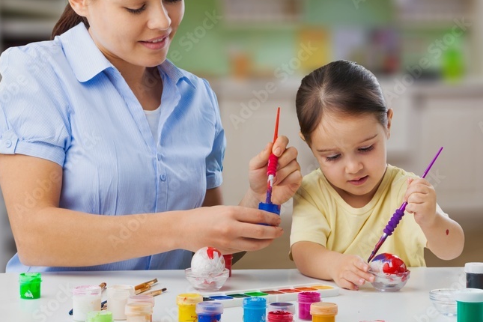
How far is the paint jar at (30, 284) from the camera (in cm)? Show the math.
Opposite edges: (30, 272), (30, 299)
Real span: about 3.8 cm
Span in pixels = 299 - 272 = 27 px
Focal length: about 750 px
Depth = focal length * real span / span in pixels = 750 * 3.8 / 27 = 105.6 cm
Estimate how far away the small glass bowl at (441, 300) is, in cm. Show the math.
Opposite edges: (429, 298), (456, 298)
Real span: about 3.6 cm
Span in pixels = 456 - 429 = 27 px
Depth = focal length * real span / span in pixels = 750 * 3.6 / 27 = 100.0 cm
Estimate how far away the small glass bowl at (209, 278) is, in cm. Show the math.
Opposite edges: (185, 276), (229, 276)
Real span: about 6.4 cm
Span in pixels = 229 - 185 = 44 px
Depth = focal length * real span / span in pixels = 750 * 6.4 / 44 = 109.1 cm
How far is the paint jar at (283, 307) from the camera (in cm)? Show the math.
Opposite edges: (268, 304), (295, 310)
Real span: about 3.6 cm
Span in pixels = sqrt((295 - 268)^2 + (310 - 304)^2) = 28 px
Depth = focal length * real span / span in pixels = 750 * 3.6 / 28 = 96.4 cm
